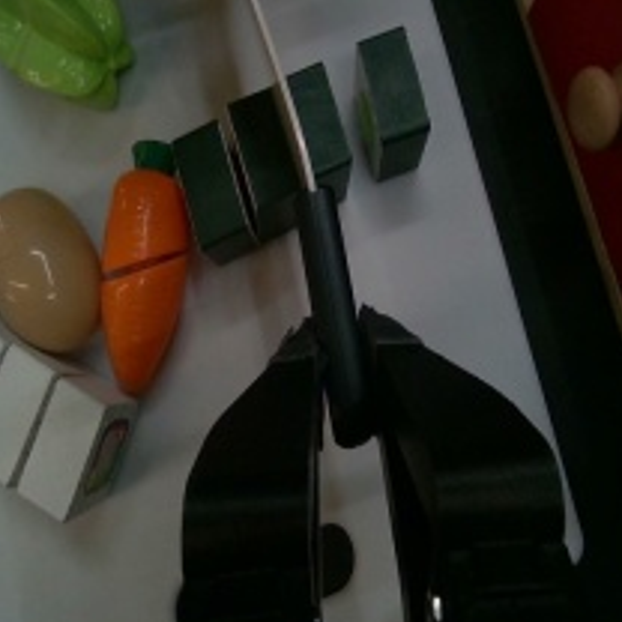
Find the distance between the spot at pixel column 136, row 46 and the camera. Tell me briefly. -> Close to 9.8 in.
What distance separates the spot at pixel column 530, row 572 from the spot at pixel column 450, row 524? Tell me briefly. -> Roughly 0.5 in in a straight line.
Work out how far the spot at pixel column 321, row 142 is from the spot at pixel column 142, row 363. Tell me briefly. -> About 4.1 in apart.
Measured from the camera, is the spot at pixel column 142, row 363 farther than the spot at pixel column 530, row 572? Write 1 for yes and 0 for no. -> 1
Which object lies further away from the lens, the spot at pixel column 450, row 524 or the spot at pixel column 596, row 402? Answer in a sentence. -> The more distant is the spot at pixel column 596, row 402.
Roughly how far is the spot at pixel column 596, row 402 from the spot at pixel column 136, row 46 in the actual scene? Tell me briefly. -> About 10.5 in.
